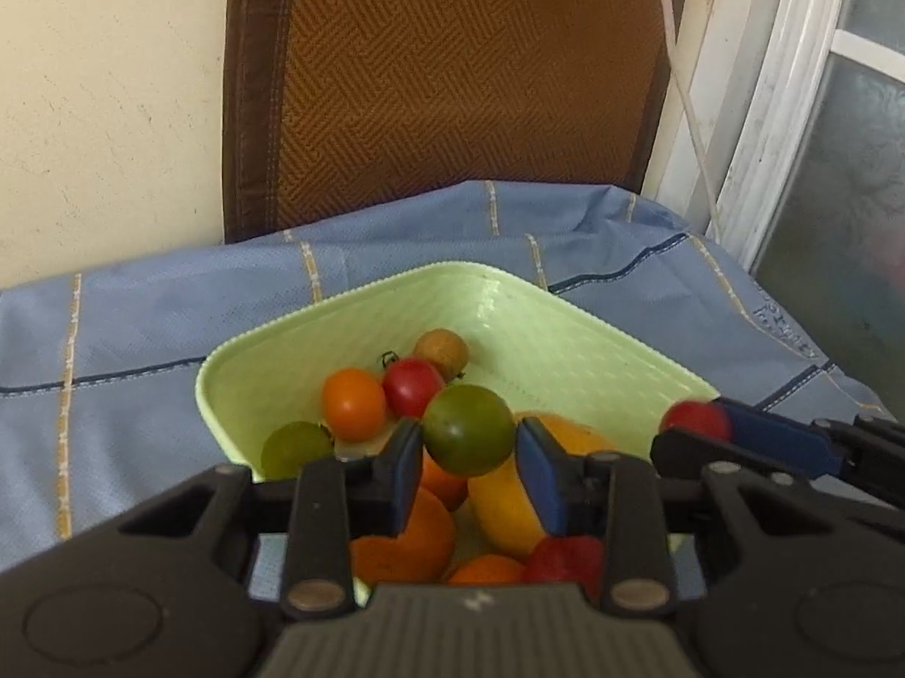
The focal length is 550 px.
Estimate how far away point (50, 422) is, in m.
0.203
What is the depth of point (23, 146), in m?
0.238
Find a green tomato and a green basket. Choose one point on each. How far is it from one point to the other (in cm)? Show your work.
Green tomato: pixel (468, 429), depth ≈ 14.6 cm
Green basket: pixel (560, 325), depth ≈ 27.1 cm
Difference in the image plane ≈ 5.0 cm
Depth difference = 27.1 − 14.6 = 12.5 cm
Straight-line distance = √(difference in the image plane² + depth difference²) = √(5.0² + 12.5²) = 13.5 cm
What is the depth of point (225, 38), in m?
0.263
